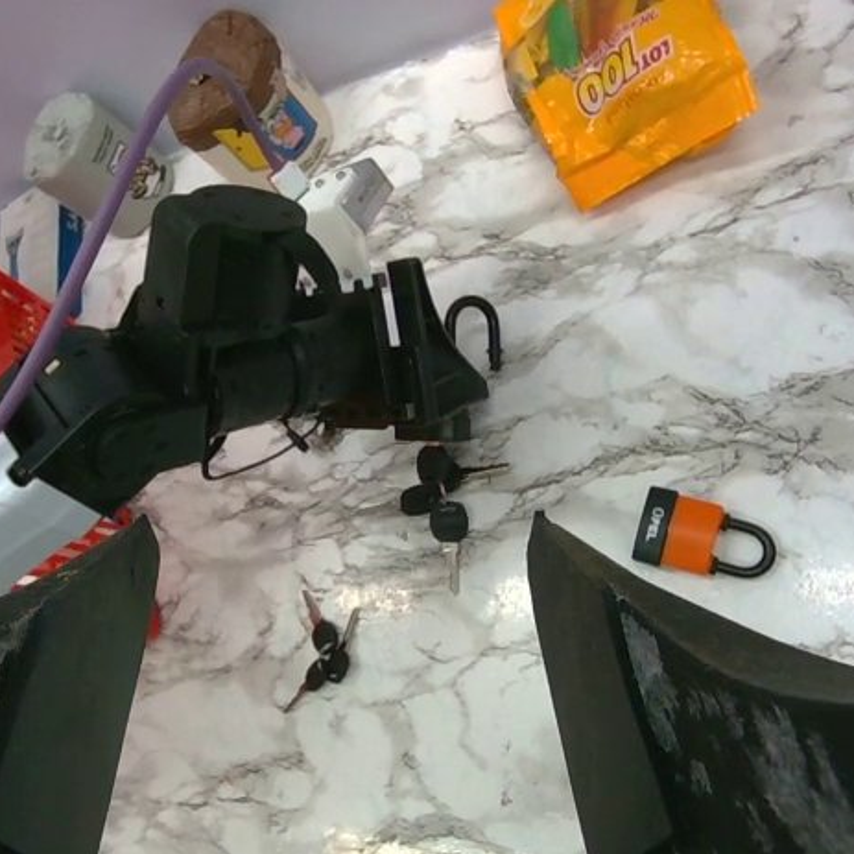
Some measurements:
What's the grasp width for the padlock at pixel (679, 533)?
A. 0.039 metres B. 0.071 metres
A
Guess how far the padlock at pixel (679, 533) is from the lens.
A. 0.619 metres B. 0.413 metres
B
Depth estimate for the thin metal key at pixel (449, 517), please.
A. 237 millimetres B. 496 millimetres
B
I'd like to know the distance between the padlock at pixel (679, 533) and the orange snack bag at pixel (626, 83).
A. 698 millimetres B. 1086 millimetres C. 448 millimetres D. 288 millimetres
D
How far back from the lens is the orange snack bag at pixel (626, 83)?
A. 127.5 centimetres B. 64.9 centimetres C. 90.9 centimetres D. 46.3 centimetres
D
